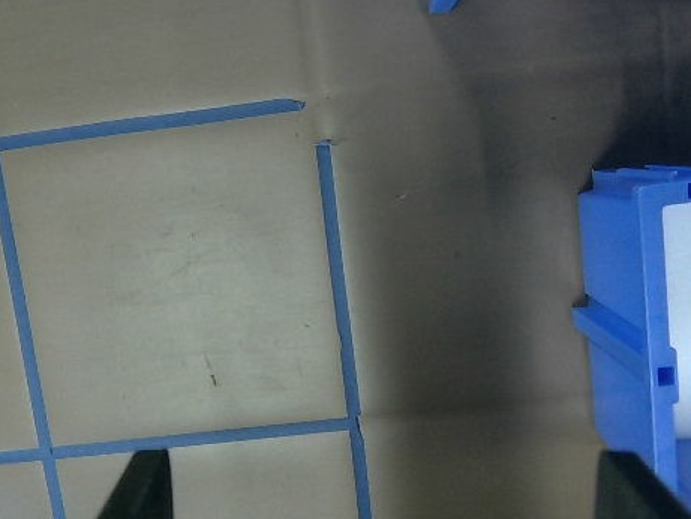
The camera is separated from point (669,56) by 479 mm.
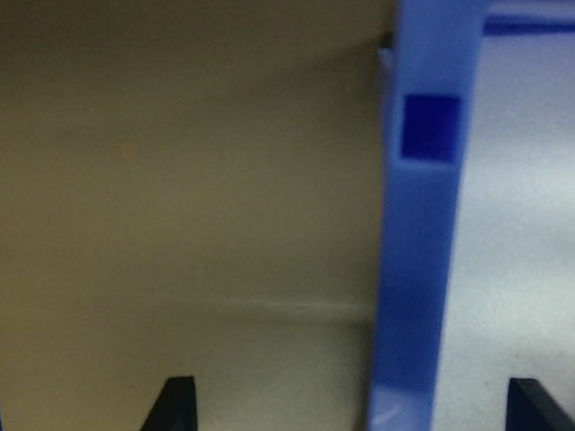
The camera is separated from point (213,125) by 230 mm.
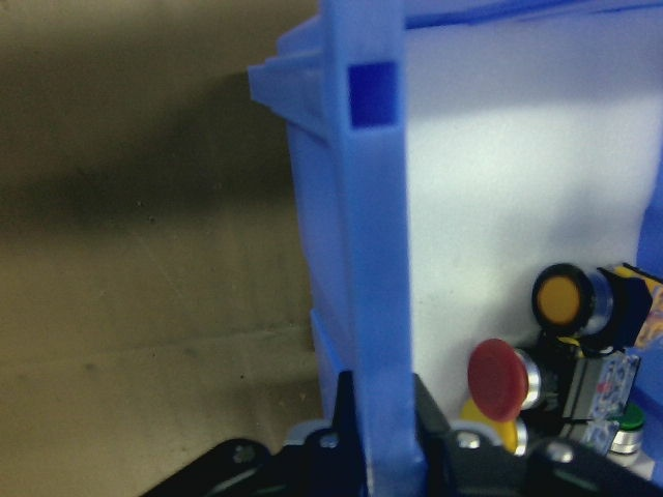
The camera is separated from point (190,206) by 256 mm.
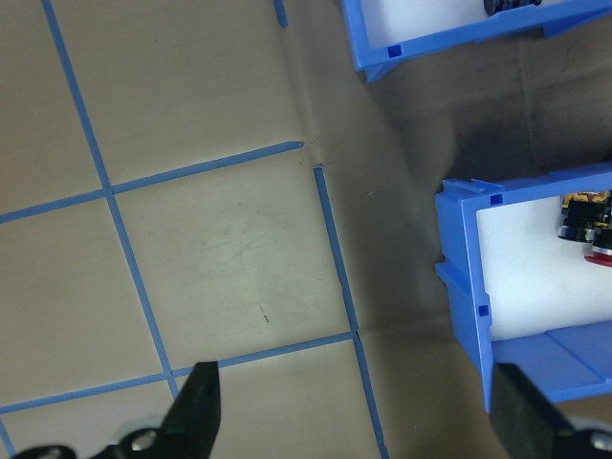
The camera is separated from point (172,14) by 477 mm.
